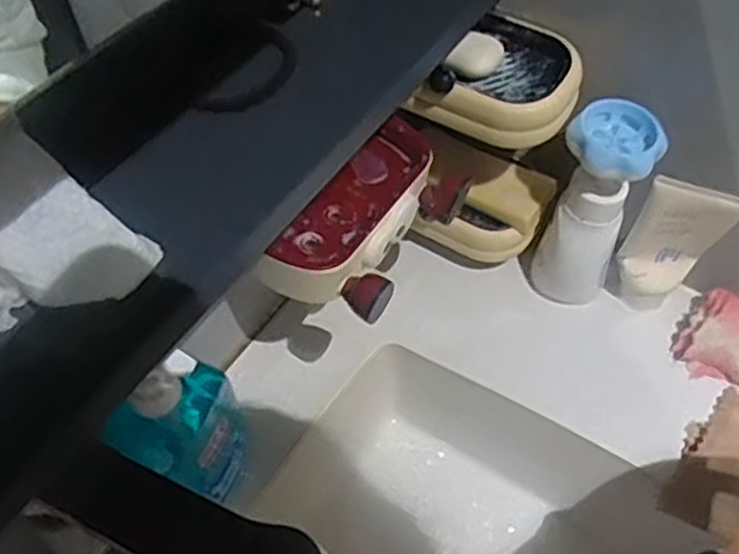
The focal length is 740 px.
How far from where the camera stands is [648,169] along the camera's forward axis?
0.53 m

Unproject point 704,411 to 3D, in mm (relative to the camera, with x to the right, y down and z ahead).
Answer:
(283, 114, 604)

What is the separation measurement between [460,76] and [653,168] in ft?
0.52

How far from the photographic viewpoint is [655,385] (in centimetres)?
62.5

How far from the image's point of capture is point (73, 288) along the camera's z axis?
276 mm

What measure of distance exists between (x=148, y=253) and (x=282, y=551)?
0.13 meters

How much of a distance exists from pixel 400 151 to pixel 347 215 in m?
0.07

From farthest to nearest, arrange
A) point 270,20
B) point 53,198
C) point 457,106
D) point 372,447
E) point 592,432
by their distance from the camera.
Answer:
point 372,447
point 592,432
point 457,106
point 270,20
point 53,198

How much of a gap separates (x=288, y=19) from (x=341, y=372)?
1.052ft

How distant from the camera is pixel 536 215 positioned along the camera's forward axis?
0.62m

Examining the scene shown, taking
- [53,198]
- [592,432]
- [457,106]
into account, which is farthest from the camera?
[592,432]

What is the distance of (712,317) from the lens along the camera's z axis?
0.62 metres

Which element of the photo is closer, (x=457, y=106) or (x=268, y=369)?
(x=457, y=106)

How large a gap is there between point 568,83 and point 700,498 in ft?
1.08

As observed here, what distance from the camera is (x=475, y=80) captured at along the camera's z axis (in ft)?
1.77

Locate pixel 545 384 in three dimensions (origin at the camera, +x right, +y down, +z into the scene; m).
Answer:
(0.149, 0.091, 0.618)

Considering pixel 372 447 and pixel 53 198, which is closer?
pixel 53 198

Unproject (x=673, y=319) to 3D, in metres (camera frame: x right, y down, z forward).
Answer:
(0.278, 0.039, 0.658)

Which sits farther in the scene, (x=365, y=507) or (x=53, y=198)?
(x=365, y=507)

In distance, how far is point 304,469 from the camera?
61.2 centimetres

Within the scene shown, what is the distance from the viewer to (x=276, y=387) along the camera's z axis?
2.039 ft

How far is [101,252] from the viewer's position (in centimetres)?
28.0

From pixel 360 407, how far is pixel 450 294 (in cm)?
13.5
